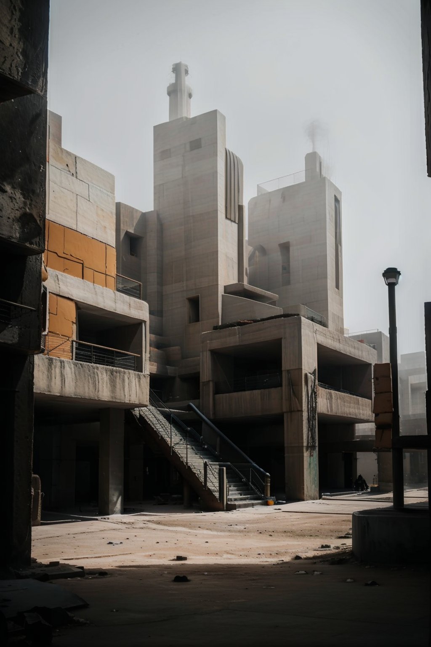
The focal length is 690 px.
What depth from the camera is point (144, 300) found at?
53250mm

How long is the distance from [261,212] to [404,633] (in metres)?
59.8

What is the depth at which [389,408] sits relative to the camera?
13.9 meters

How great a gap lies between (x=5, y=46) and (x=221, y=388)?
99.8ft

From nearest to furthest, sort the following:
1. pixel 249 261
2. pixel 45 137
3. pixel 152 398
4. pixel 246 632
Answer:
pixel 246 632
pixel 45 137
pixel 152 398
pixel 249 261

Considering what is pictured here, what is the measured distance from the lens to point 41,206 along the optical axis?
44.0 ft

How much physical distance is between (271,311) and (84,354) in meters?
22.1

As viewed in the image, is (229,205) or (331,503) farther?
(229,205)

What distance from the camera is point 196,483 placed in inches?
1142

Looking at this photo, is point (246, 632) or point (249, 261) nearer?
point (246, 632)

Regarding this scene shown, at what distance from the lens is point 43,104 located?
13664 mm

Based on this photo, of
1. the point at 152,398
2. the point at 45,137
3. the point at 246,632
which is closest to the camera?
the point at 246,632

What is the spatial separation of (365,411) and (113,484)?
74.9 ft

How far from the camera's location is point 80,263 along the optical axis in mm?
27703

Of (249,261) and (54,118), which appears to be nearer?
(54,118)

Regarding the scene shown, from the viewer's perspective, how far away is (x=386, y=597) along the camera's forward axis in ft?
28.2

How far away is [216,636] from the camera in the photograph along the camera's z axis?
259 inches

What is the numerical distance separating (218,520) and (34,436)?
491 inches

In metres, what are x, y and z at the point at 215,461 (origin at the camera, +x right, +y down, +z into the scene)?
(0.01, 6.39, 31.97)

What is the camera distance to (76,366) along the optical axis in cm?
2420

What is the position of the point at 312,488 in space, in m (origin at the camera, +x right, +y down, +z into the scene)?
(5.04, 8.55, 35.88)

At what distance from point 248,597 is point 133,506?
24350 millimetres

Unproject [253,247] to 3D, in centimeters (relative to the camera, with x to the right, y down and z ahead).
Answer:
(355, -708, 6444)
